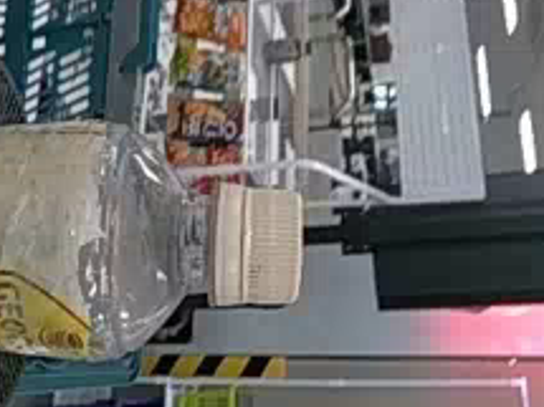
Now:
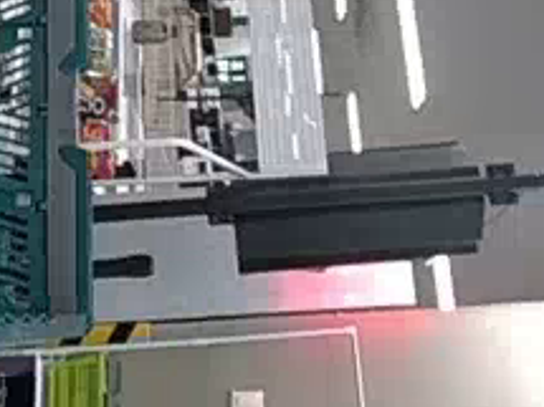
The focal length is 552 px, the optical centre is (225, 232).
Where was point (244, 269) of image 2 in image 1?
[384, 305]
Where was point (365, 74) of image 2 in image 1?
[542, 91]
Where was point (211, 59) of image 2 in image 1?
[367, 86]
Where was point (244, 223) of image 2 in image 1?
[382, 254]
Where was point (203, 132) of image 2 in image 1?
[358, 161]
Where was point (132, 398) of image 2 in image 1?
out of view
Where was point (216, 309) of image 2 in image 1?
[357, 348]
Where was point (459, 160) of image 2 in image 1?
out of view
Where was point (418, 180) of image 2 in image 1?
out of view
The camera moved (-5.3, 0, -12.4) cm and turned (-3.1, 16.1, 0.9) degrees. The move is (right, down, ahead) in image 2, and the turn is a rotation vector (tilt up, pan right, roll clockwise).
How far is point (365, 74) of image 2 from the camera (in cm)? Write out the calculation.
Match in image 1: (542, 91)
Lens distortion: small
Without the rotation = (542, 91) rotated by (3.1, -16.1, -0.9) degrees = (361, 72)
Disparity in x = 361 - 365 = -4 px, too small to triangulate
Depth ≈ 629.1 cm
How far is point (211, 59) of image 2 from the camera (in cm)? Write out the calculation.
Match in image 1: (367, 86)
Lens distortion: small
Without the rotation = (367, 86) rotated by (3.1, -16.1, -0.9) degrees = (207, 57)
Disparity in x = 207 - 211 = -4 px, too small to triangulate
Depth ≈ 864.5 cm
